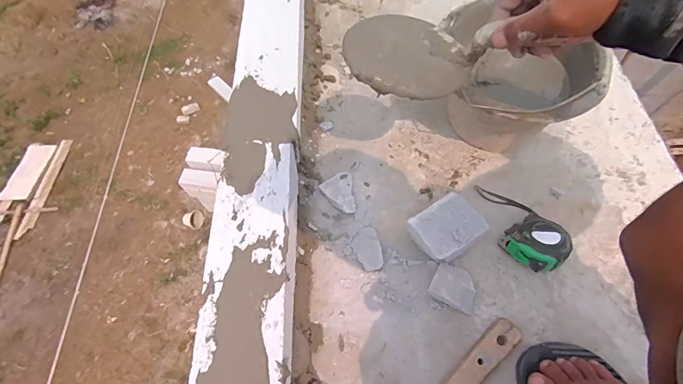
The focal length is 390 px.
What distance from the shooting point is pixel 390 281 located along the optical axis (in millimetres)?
572

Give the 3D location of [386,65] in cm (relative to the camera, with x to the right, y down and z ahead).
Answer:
(4.7, -13.2, 40.9)

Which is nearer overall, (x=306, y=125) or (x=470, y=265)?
(x=470, y=265)

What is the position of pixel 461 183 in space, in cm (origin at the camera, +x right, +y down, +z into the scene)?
(20.1, -1.5, 65.4)

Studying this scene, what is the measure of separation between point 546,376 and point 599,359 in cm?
7.6

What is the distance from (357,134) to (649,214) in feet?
1.685

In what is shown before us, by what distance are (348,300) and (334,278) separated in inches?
1.50

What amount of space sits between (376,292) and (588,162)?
1.414ft

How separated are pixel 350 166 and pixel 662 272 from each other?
0.485 m

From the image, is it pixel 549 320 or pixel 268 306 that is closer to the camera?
pixel 268 306

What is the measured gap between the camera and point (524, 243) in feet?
1.826

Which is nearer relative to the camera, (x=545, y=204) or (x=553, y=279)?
(x=553, y=279)

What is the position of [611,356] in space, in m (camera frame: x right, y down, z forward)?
(0.359, 0.219, 0.518)

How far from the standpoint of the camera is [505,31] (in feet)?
1.226

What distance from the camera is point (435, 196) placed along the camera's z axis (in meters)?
0.641

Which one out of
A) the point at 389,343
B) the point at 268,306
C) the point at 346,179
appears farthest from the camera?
the point at 346,179

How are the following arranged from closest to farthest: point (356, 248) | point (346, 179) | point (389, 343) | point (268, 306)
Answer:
point (268, 306) < point (389, 343) < point (356, 248) < point (346, 179)

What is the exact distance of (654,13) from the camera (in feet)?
1.018

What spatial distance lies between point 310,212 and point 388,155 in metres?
0.176

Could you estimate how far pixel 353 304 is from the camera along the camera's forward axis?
0.557m

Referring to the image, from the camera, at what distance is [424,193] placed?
648 millimetres

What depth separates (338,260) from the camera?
0.587 m

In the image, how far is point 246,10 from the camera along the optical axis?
676mm
